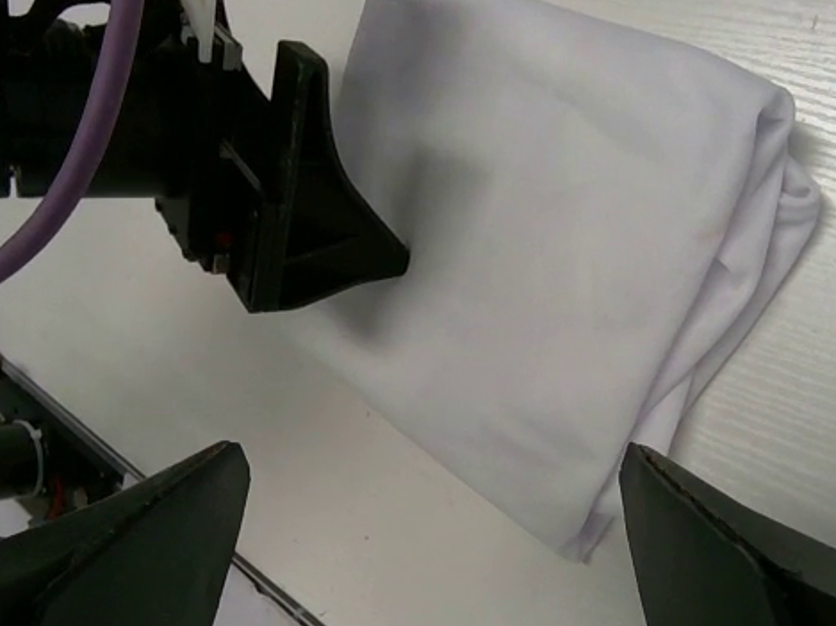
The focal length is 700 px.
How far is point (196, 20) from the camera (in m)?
0.229
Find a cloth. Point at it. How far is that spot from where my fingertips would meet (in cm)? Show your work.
Where the fingertips would meet: at (432, 459), depth ≈ 14.9 cm
Cloth: at (590, 184), depth ≈ 27.7 cm
Ahead = object depth − fingertip depth = 27.7 − 14.9 = 12.8 cm
Right of the fingertips ≈ 5.8 cm
Down from the fingertips ≈ -9.5 cm
Straight-line distance = √(ahead² + right² + down²) = √(12.8² + 5.8² + (-9.5)²) = 17.0 cm
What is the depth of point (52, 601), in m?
0.079
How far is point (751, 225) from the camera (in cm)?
25.6
